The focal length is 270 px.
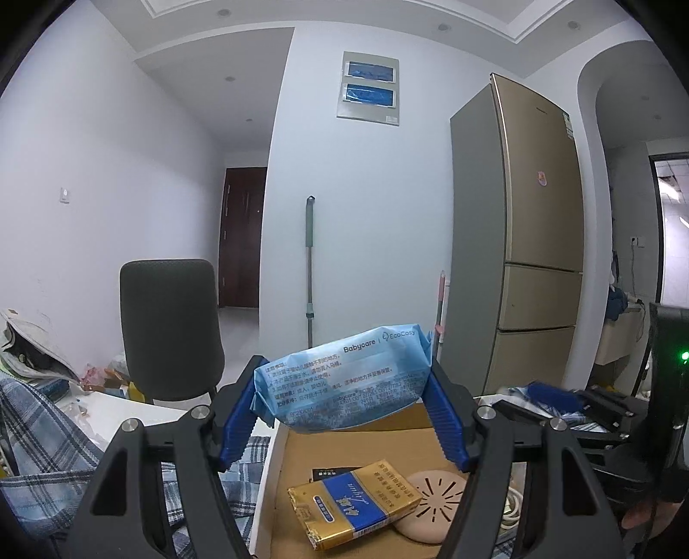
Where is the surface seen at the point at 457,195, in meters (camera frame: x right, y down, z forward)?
(0.573, -0.479, 1.194)

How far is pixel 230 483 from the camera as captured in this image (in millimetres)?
160

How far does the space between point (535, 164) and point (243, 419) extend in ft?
3.82

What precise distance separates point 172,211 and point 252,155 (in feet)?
5.98

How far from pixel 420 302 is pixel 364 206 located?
55.7 cm

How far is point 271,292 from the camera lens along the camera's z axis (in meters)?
1.23

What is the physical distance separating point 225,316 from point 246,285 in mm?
600

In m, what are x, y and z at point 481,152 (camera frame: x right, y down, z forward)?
(0.595, -0.598, 0.925)

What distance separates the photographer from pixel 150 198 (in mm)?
1782

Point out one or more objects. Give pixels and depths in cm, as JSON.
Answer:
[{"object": "blue wipes pack", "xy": [345, 378], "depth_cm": 10.3}, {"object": "open cardboard box", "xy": [276, 473], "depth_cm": 18.7}]

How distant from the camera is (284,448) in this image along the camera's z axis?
0.23 metres

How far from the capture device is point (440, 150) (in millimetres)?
1205

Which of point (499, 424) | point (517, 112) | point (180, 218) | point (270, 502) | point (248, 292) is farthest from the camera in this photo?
point (248, 292)

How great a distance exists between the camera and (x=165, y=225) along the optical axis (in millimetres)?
2130

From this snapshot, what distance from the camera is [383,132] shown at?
3.838ft

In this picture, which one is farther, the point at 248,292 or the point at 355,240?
the point at 248,292

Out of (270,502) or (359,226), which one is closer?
(270,502)

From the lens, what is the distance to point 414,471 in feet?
0.69
